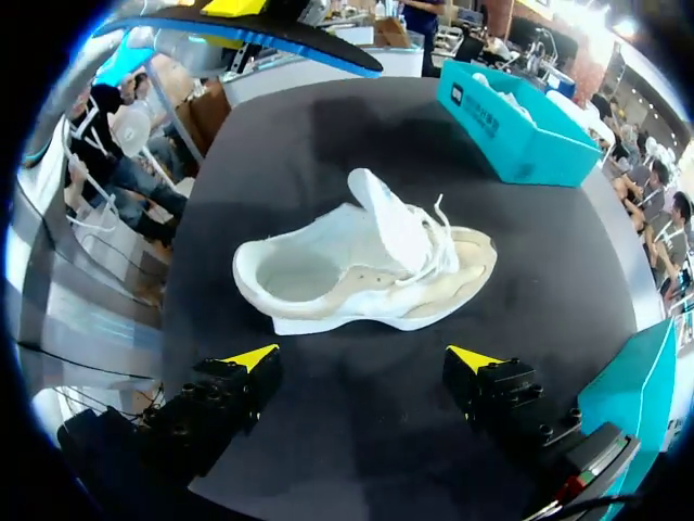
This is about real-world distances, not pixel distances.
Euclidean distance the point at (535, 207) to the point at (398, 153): 0.289 m
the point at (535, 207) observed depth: 0.338 m
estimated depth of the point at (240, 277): 0.164 m
